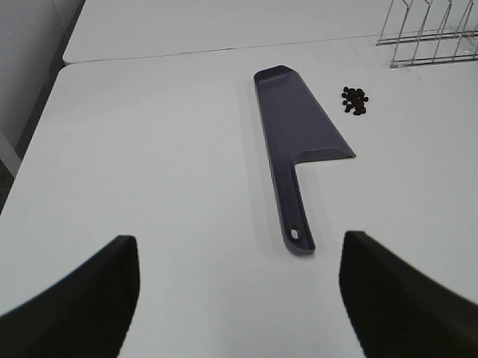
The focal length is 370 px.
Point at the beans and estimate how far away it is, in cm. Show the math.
Location: (355, 100)
Endpoints: (343, 100), (365, 102)
Span in the image = √((365 - 343)² + (102 - 100)²) = 22 px
Actual span ≈ 3.2 cm
Depth = focal length · actual span / span in the image = 370 · 3.2 / 22 = 53.8 cm
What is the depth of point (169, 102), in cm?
57.9
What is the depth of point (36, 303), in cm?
7.9
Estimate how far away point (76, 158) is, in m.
0.507
